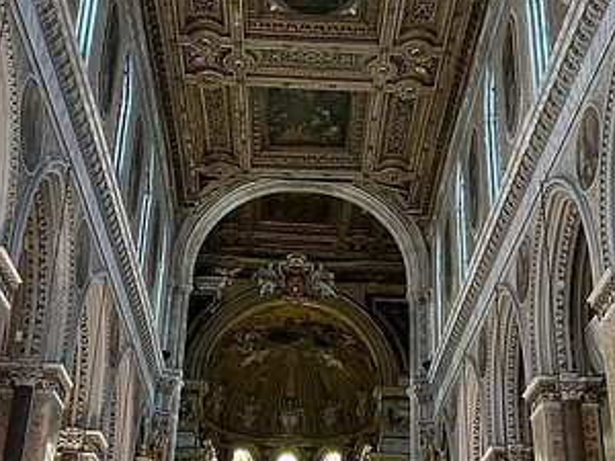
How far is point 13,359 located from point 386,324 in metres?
18.2

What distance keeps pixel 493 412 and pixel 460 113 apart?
7307 millimetres

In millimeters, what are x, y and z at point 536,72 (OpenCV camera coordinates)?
(3181, -2196, 15633)

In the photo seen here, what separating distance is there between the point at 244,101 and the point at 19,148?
11.8 metres

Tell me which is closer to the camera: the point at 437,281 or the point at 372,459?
the point at 437,281

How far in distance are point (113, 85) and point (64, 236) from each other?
4.20 m

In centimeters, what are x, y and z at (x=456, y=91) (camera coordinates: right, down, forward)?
(295, -276, 2231)

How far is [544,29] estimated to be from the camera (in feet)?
51.1

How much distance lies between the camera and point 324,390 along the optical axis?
3731 cm

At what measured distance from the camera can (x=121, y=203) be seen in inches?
700

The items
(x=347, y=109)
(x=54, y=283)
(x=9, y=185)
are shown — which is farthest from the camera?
(x=347, y=109)

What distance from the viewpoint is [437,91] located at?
22.7 meters

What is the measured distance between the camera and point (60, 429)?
15.8 m

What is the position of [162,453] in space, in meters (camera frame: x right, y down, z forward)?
(-3.10, 4.79, 24.37)

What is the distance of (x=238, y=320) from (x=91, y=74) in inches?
640

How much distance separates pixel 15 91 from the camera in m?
11.9

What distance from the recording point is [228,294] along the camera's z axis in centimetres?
3122

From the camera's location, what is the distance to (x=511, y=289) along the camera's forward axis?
53.7ft

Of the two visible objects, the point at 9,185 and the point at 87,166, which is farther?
the point at 87,166

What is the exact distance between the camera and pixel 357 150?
83.6 feet

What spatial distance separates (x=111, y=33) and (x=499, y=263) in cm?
697

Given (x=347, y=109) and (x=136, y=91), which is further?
(x=347, y=109)

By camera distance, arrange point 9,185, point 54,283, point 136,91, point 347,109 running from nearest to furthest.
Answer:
1. point 9,185
2. point 54,283
3. point 136,91
4. point 347,109
